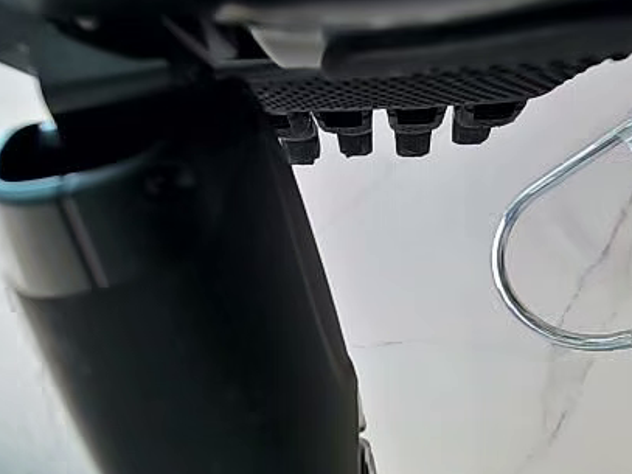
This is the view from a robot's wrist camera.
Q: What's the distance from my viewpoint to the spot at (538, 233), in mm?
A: 608 mm
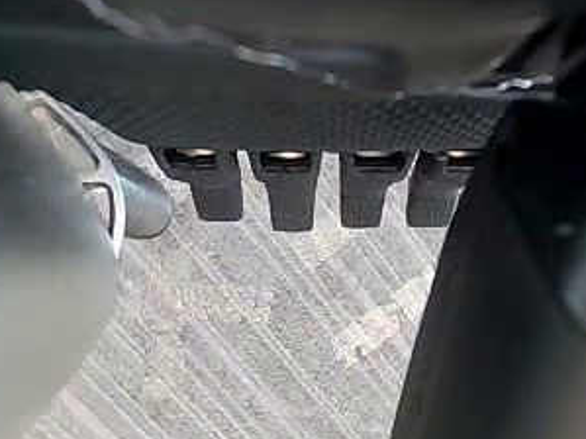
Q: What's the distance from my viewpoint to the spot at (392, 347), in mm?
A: 634 mm
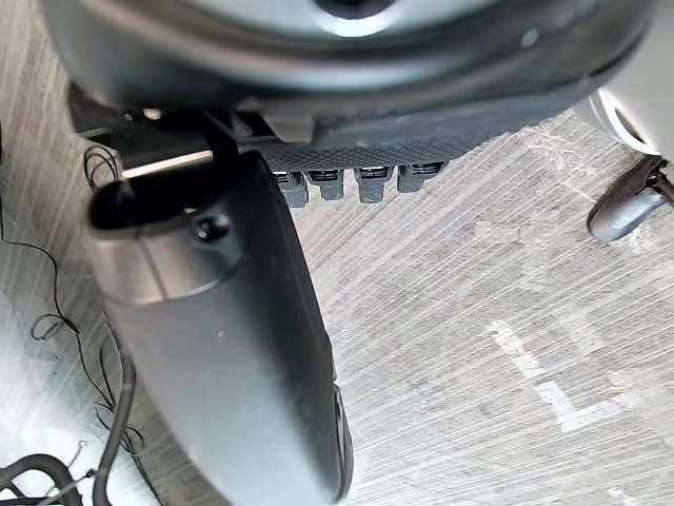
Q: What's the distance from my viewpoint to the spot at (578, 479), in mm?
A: 710 mm
